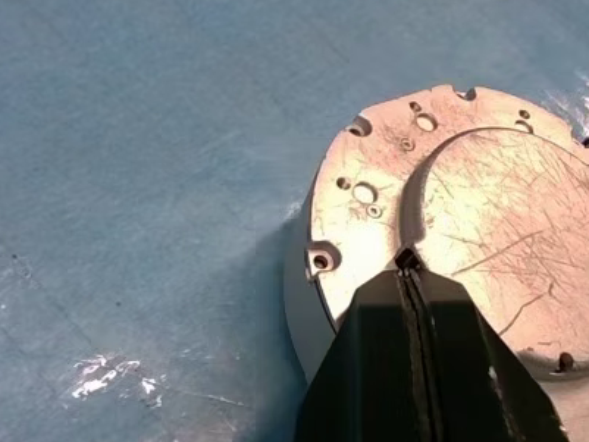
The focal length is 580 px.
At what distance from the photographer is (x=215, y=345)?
142 mm

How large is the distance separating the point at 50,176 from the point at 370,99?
100 mm

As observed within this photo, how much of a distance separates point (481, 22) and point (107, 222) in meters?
0.163

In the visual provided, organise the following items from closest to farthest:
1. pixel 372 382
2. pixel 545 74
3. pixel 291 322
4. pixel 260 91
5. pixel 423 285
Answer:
pixel 372 382, pixel 423 285, pixel 291 322, pixel 260 91, pixel 545 74

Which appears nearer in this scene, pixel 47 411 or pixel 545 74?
pixel 47 411

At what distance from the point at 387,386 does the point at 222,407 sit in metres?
0.079

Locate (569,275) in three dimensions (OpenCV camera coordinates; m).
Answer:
(0.054, 0.011, 0.108)

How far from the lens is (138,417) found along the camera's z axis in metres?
0.131

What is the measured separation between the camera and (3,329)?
0.436 feet

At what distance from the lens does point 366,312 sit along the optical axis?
7.9 centimetres

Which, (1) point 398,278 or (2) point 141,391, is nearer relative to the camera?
(1) point 398,278

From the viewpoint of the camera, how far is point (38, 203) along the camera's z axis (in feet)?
0.486

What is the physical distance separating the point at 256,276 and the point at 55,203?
5.3 centimetres

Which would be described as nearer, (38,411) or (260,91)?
(38,411)

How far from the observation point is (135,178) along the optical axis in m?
0.157

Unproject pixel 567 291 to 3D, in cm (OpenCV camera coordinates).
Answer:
(5.3, 1.4, 10.6)

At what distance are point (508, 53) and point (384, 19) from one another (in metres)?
0.053

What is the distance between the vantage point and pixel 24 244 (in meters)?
0.143

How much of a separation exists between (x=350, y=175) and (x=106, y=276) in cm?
6.6

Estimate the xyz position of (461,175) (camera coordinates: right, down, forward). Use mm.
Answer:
(34, -9, 113)

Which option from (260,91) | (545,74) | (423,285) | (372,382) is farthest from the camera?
(545,74)

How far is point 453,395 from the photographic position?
2.54 inches

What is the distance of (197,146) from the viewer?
166 millimetres
